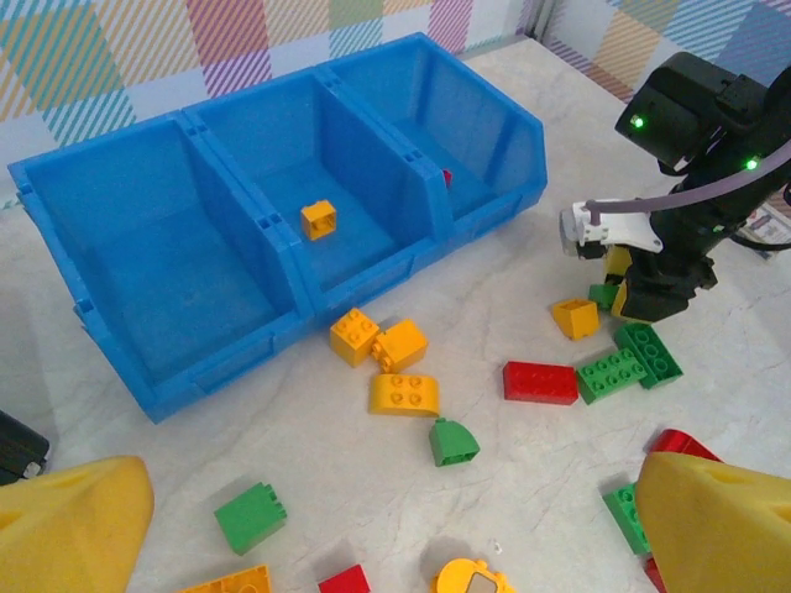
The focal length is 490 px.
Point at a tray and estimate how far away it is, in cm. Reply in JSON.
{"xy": [124, 358], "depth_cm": 34.1}
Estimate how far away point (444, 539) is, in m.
0.382
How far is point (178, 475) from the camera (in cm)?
38.8
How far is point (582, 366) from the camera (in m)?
0.479
